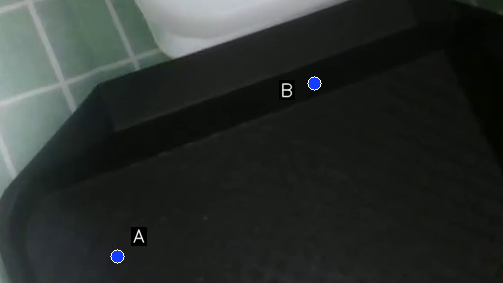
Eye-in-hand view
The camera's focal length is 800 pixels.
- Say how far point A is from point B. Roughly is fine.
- I get 135 millimeters.
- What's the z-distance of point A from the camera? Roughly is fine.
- Around 391 millimeters.
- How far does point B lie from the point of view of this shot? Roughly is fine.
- Somewhere near 424 millimeters.
